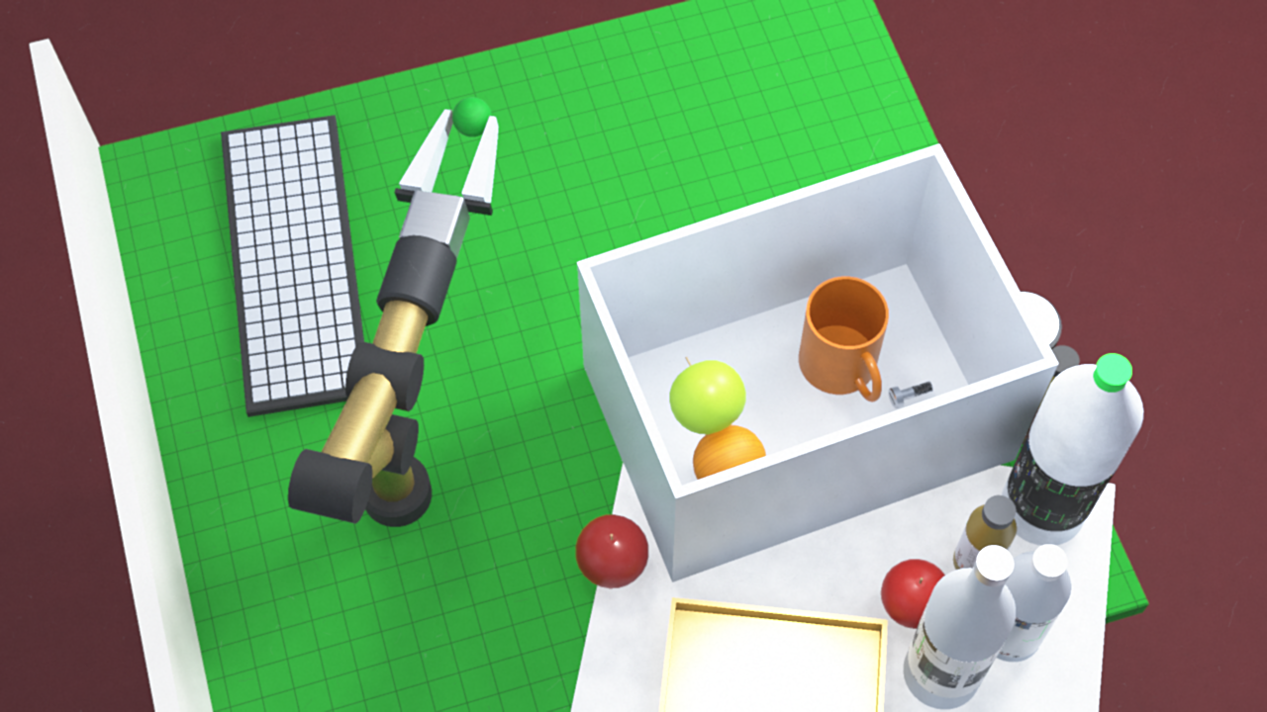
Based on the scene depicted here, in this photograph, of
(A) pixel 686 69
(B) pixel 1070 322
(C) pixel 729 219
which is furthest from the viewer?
(B) pixel 1070 322

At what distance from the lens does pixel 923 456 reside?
5.793 ft

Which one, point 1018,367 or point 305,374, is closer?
point 1018,367

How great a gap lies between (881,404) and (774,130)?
14.29 inches

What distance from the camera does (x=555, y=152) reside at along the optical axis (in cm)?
205.3

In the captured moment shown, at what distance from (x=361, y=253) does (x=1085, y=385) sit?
0.811m

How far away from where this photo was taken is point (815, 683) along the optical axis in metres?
1.767

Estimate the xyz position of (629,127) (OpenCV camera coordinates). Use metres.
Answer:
(-0.005, -0.261, 2.069)

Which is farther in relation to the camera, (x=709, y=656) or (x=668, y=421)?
(x=668, y=421)

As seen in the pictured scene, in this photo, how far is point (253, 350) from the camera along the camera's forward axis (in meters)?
1.921

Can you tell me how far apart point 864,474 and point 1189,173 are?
4.981 ft

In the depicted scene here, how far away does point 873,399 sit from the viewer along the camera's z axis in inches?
72.88

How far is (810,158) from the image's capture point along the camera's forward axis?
204.8cm

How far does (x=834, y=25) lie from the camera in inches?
83.99

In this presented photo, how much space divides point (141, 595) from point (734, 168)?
32.14 inches

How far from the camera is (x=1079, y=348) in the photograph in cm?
287.8

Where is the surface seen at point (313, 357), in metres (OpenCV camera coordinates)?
(-0.338, 0.002, 1.917)
